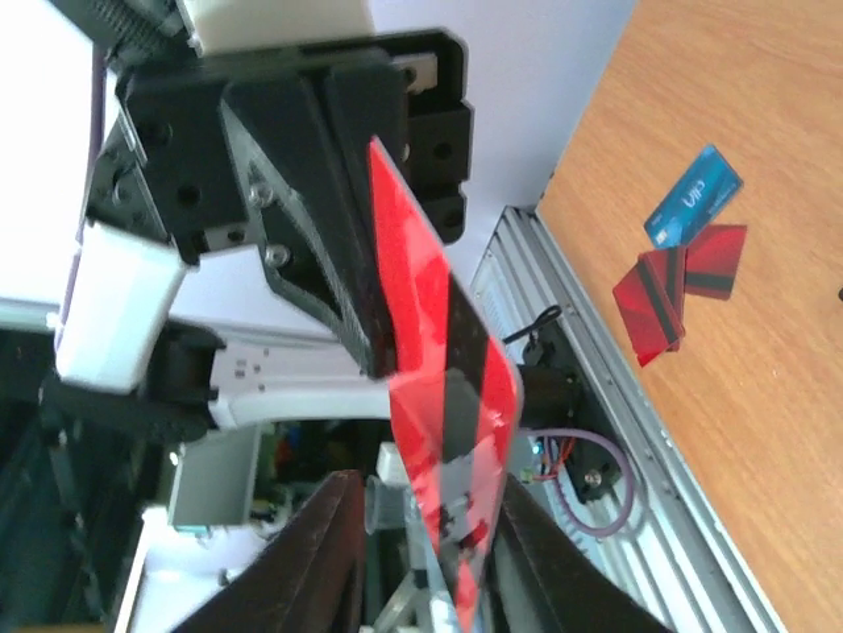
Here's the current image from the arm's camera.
[request] Swiping the blue card at (709, 183) toward the gripper: right or left, from the camera's view?
A) right
B) left
[reply] B
[request] Seen from the camera, to align the gripper with the red card at (668, 260), should I move the gripper left or right?
A) left
B) right
[reply] B
[request] In a horizontally flipped print of this photo, which half, left or right, should you tell a friend to check for the blue card at (709, 183)?
A) left
B) right
[reply] A
[request] A puck slides from the red card at (668, 260) horizontally toward the right border of the image. Will it go over the image's central vertical line?
A) yes
B) no
[reply] B
